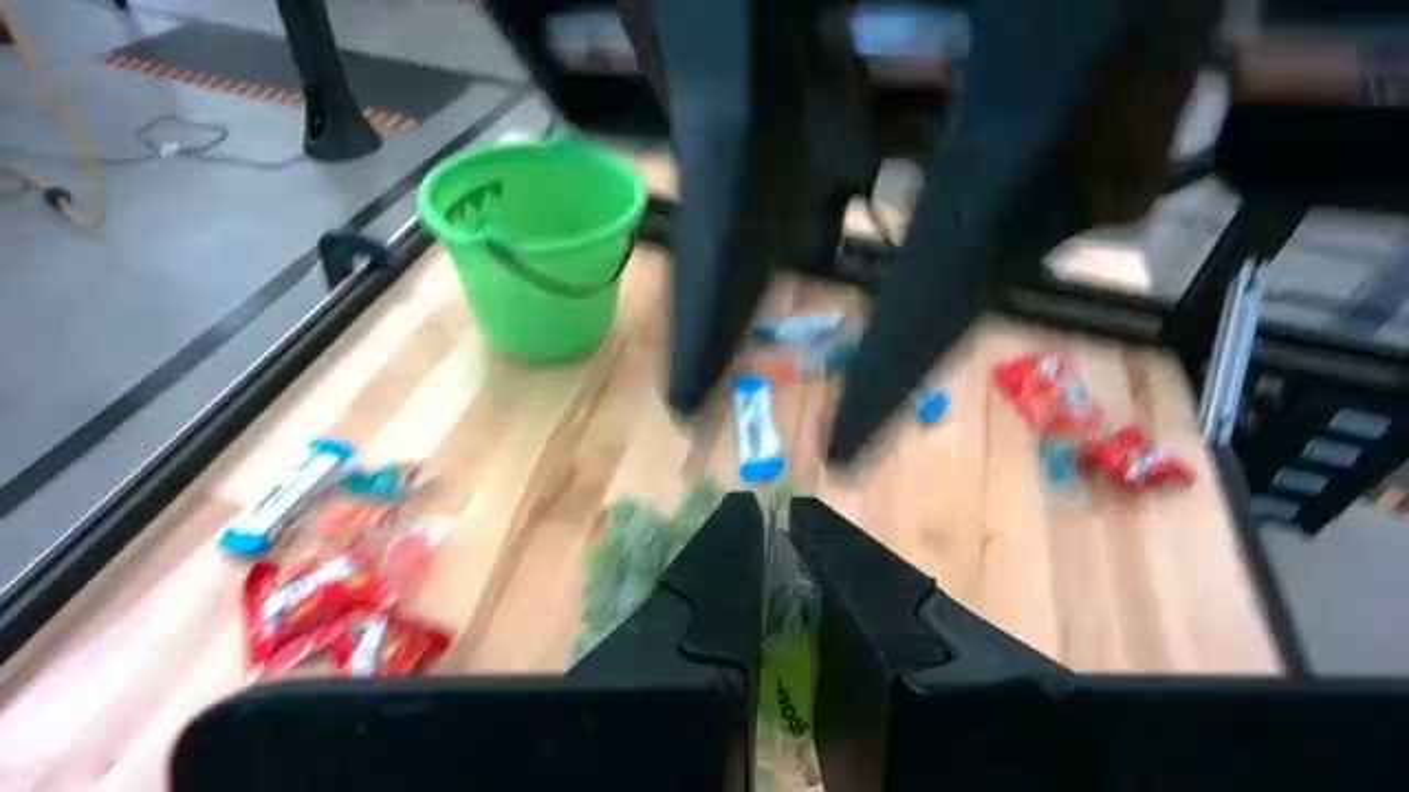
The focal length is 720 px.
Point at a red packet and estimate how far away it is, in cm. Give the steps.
Position in the image: (1137, 465)
Edge pixels: (1101, 438), (1178, 485)
Apparent span = √((1178 − 1101)² + (485 − 438)²) = 90 px
True span ≈ 6.6 cm
Distance = focal length × true span ÷ apparent span = 720 × 6.6 ÷ 90 = 52.8 cm
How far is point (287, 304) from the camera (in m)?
1.939
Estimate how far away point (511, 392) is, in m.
0.565
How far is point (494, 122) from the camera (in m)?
2.789
